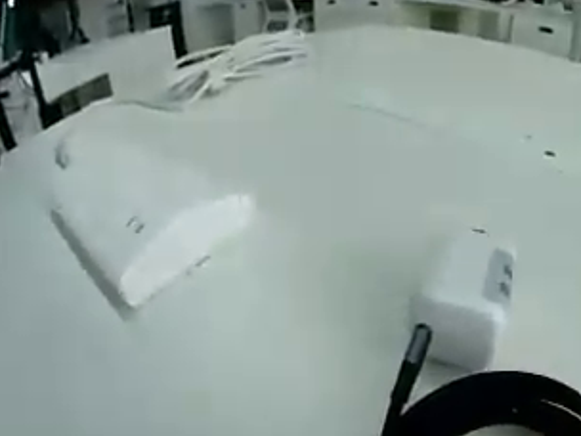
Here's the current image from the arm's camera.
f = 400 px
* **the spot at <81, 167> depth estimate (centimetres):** 33
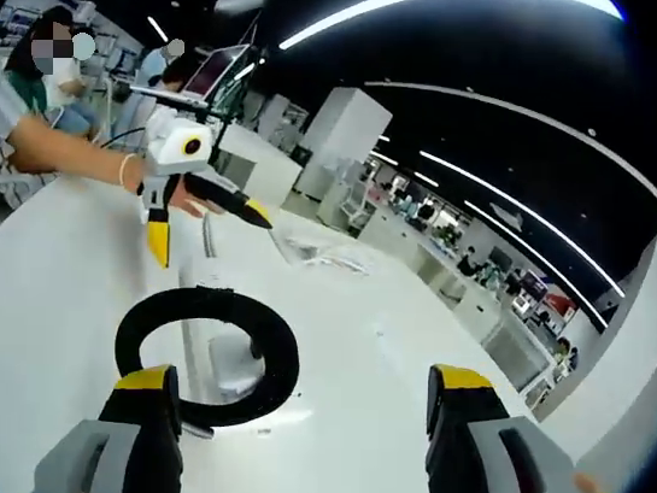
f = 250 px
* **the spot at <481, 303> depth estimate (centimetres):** 189
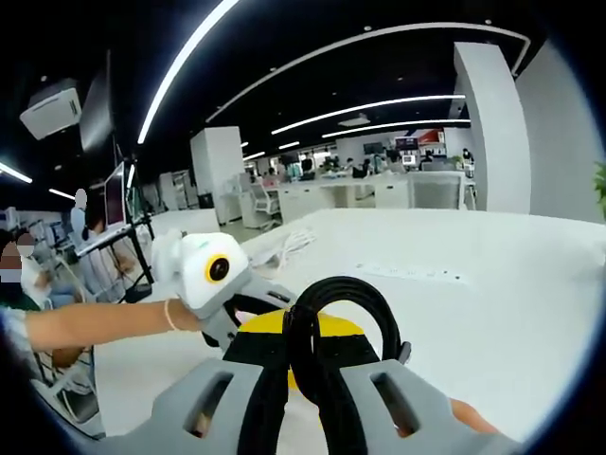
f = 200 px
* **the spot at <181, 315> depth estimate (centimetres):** 18
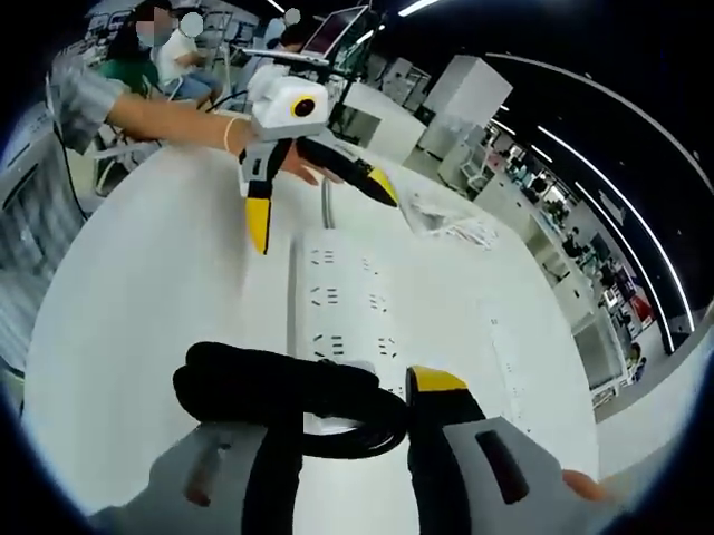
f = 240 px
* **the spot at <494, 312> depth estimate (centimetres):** 36
